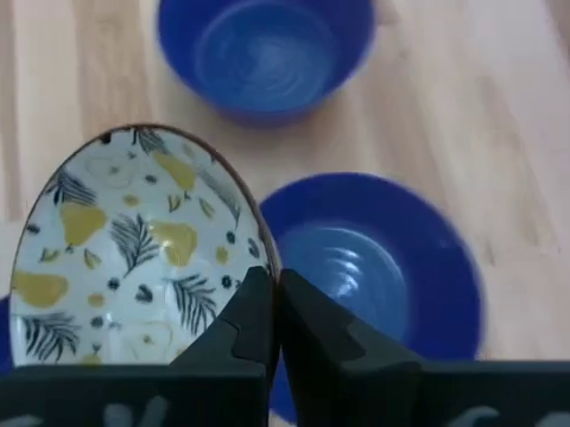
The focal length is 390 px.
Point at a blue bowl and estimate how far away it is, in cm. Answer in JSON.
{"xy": [263, 53], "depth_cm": 25.3}
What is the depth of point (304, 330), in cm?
7.4
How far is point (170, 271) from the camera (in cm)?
14.3
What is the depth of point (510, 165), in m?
0.23
